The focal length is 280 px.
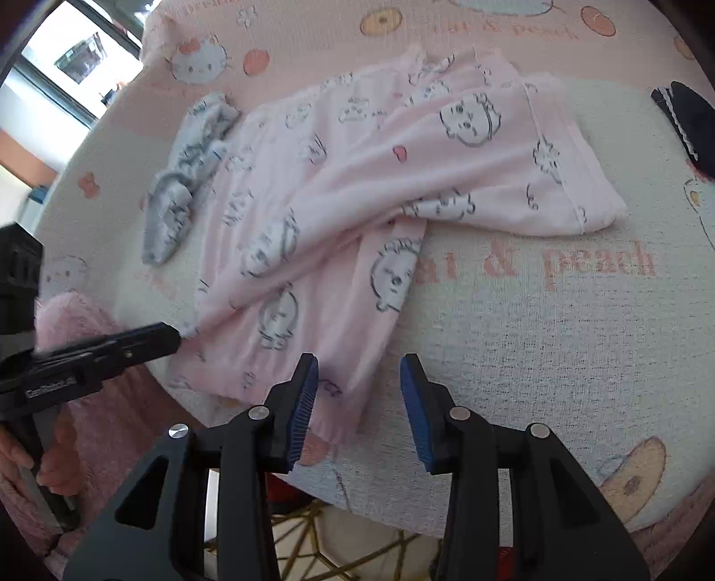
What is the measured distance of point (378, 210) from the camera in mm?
145

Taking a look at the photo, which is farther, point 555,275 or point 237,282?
point 237,282

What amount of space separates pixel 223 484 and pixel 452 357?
10.7cm

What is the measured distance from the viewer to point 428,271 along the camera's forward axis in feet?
0.452

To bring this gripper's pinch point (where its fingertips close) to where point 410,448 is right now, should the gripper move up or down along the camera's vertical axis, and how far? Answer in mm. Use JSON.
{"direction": "down", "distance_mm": 38}

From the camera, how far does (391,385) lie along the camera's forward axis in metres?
0.134

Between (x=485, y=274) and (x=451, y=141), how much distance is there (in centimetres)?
7.8

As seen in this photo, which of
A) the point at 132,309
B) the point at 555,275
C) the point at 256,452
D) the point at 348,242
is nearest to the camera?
the point at 256,452

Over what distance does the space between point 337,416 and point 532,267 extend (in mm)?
125

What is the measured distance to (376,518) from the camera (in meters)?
0.114

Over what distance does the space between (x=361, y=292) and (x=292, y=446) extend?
0.089 metres

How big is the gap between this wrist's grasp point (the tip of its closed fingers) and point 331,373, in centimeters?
1.6

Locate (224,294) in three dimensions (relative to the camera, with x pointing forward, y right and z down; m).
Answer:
(0.174, -0.090, -0.002)

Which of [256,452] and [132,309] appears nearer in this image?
[256,452]

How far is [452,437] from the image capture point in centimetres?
6.9

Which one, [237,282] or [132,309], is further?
[132,309]

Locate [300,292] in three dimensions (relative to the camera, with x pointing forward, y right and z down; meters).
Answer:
(0.163, -0.033, -0.003)

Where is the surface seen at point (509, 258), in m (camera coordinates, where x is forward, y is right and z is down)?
(0.122, 0.076, -0.019)

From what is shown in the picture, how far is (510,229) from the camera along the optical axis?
0.122 m

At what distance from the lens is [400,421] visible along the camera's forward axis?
4.95 inches

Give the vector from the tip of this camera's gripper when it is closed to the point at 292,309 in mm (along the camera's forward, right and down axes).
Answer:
(33, -39, -29)

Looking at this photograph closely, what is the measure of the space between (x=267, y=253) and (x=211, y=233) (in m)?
0.131

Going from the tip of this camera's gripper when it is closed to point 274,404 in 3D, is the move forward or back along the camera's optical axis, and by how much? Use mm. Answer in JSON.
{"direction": "back", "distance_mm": 45}

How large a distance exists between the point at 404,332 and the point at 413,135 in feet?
0.366

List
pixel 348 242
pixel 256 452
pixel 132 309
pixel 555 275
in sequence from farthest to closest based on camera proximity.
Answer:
pixel 132 309, pixel 348 242, pixel 555 275, pixel 256 452

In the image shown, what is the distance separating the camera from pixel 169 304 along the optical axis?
260 millimetres

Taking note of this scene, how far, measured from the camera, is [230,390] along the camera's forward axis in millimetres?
170
